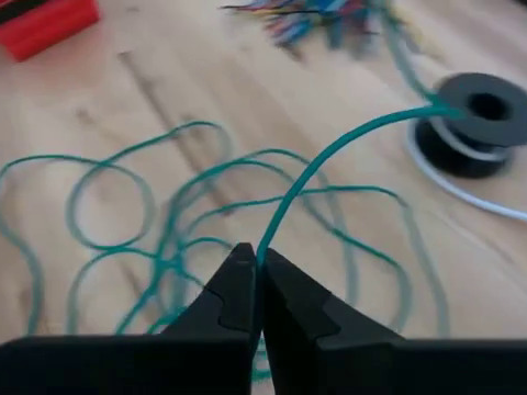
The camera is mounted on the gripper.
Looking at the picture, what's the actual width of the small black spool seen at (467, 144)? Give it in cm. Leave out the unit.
7.3
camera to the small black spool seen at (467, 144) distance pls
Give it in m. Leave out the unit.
0.223
